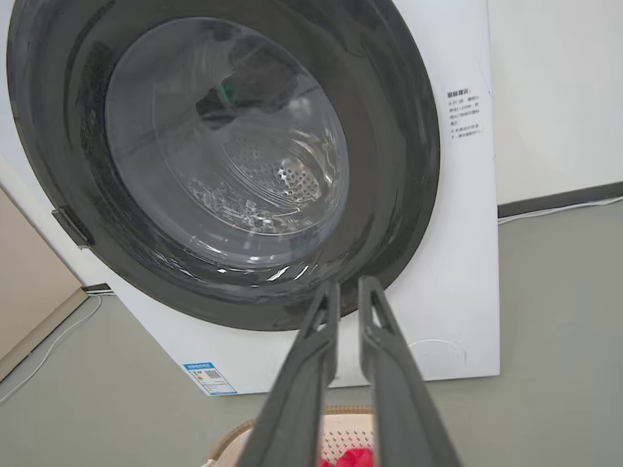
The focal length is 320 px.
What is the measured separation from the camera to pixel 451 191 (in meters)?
0.320

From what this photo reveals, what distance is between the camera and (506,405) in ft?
1.462

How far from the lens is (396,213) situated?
32.4 cm

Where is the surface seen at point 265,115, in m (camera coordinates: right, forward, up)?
(-0.050, 0.359, 0.132)

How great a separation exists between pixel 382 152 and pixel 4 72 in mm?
411

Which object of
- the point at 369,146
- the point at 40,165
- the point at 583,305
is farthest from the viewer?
the point at 583,305

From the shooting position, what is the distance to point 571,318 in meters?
0.507

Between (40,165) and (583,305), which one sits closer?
(40,165)

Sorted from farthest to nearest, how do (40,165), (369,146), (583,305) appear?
(583,305) > (40,165) > (369,146)

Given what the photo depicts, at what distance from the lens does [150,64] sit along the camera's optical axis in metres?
0.334

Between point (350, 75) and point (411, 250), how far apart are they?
190mm

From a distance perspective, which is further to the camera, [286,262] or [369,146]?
[286,262]

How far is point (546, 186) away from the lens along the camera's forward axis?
647mm

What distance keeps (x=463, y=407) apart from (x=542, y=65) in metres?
0.616

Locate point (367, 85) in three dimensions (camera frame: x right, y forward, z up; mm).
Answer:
(49, 269, 129)

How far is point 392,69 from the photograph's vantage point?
25.5cm

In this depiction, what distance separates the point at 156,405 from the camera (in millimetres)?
700

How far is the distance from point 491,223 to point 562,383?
32.2 centimetres

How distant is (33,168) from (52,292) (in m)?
0.874

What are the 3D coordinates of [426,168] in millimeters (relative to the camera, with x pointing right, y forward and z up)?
(110, 293, 62)

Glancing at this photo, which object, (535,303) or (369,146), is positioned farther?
(535,303)

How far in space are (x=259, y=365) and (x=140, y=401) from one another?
365 mm

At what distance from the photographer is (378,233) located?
0.342 metres
